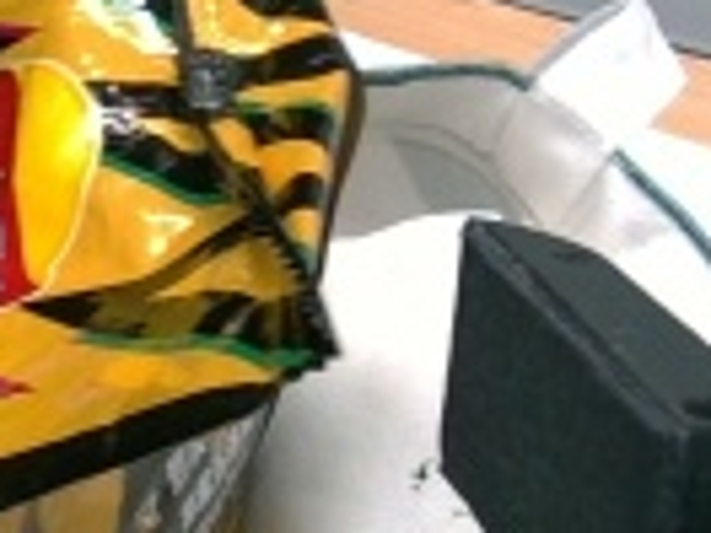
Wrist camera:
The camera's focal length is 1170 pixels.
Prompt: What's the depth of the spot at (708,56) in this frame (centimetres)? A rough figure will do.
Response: Roughly 160 centimeters from the viewpoint.

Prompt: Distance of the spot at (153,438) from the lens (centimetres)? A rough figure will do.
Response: Close to 16 centimeters.

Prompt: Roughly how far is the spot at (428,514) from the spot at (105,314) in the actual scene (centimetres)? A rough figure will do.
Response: About 9 centimeters apart.

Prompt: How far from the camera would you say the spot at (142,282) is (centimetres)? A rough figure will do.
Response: It's roughly 16 centimeters from the lens.

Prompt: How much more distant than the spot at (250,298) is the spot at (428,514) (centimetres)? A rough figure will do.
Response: Around 6 centimeters, I think.

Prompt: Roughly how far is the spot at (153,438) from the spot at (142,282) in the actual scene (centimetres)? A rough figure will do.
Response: It comes to 2 centimeters.

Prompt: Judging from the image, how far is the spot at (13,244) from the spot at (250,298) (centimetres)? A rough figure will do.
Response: They're about 3 centimeters apart.

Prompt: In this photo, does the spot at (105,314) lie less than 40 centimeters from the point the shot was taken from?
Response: Yep

